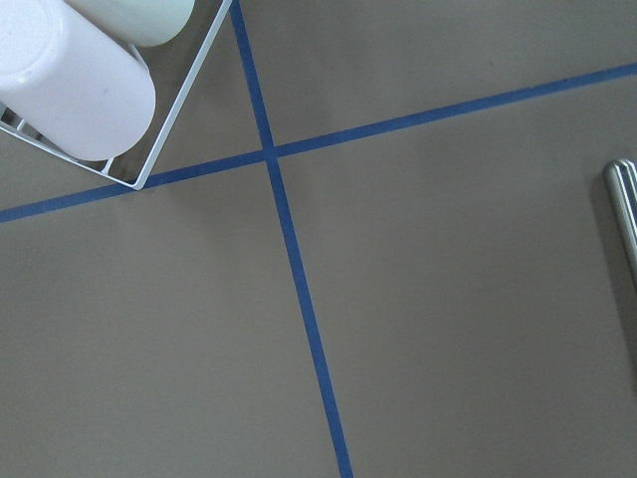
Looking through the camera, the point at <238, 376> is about 37.3 centimeters away.
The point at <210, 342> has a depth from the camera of 37.4 centimeters.
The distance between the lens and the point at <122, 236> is 37.8 centimeters.
